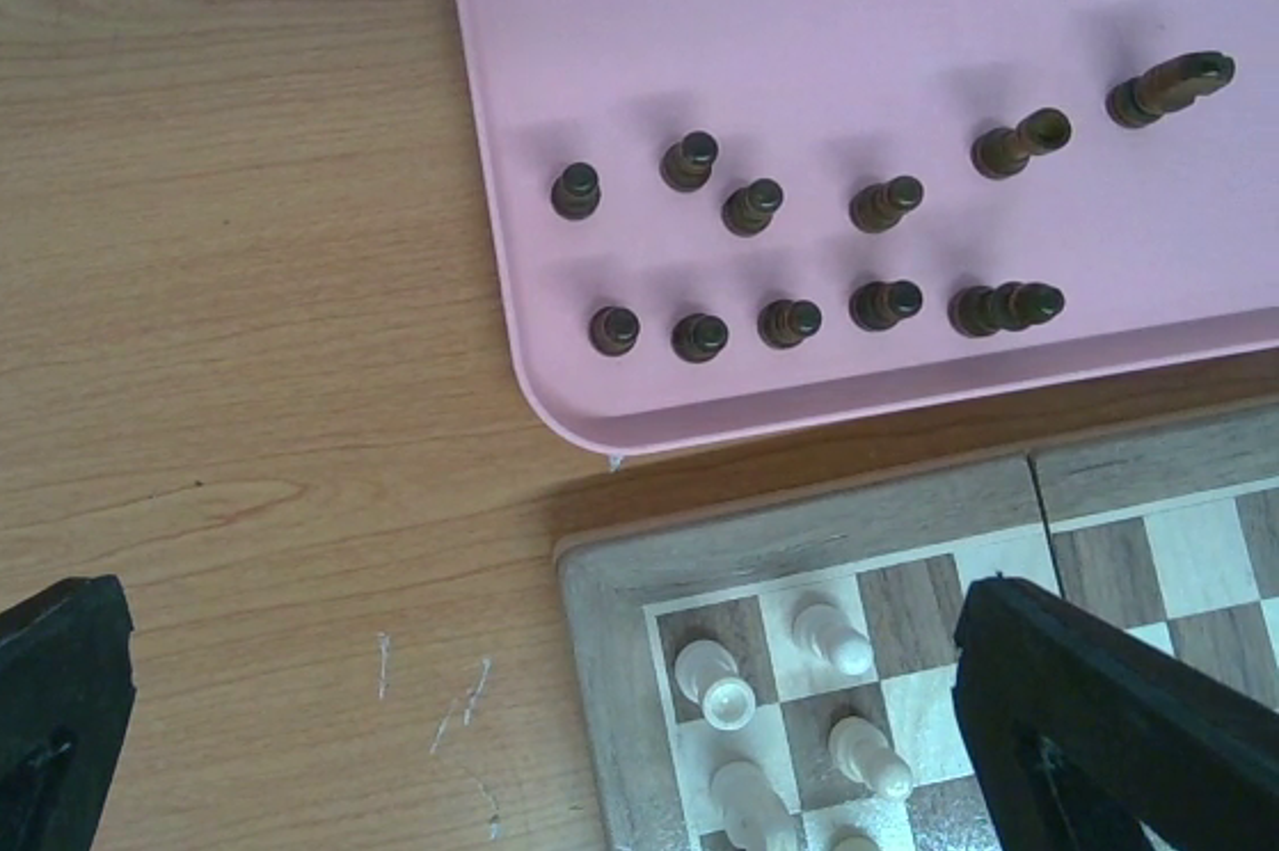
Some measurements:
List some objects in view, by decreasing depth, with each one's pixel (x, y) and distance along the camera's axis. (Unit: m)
dark brown chess piece: [1003, 152]; 0.282 m
dark brown chess piece: [879, 207]; 0.277 m
dark brown chess piece: [781, 323]; 0.275 m
dark brown chess piece: [877, 305]; 0.273 m
dark brown chess piece: [749, 209]; 0.271 m
dark brown chess piece: [687, 163]; 0.270 m
dark brown chess piece: [1174, 83]; 0.270 m
dark brown chess piece: [696, 337]; 0.269 m
dark brown chess piece: [575, 193]; 0.269 m
dark brown chess piece: [614, 330]; 0.268 m
dark brown chess piece: [1014, 305]; 0.260 m
white chess piece: [820, 627]; 0.244 m
white chess piece: [856, 746]; 0.243 m
white chess piece: [705, 671]; 0.240 m

